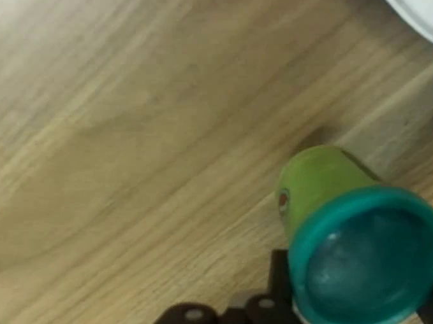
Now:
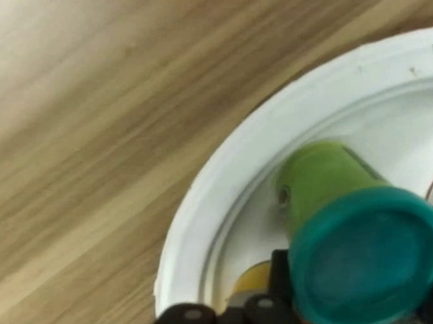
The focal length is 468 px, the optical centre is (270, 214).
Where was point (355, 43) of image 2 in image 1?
out of view
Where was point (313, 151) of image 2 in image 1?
moved
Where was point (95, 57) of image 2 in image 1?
out of view
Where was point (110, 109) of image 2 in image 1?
out of view
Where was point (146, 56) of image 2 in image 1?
out of view
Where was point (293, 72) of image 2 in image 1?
out of view
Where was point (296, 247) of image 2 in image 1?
moved
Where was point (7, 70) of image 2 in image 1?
out of view
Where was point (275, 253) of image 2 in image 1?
on the gripper
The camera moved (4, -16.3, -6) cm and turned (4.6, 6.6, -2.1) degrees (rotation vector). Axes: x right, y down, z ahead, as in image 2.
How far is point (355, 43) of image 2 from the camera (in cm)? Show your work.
In image 1: out of view, so can't triangulate
Depth ≈ 16.3 cm
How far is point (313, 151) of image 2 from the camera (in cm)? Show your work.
In image 1: it moved, so can't triangulate
Depth ≈ 16.6 cm
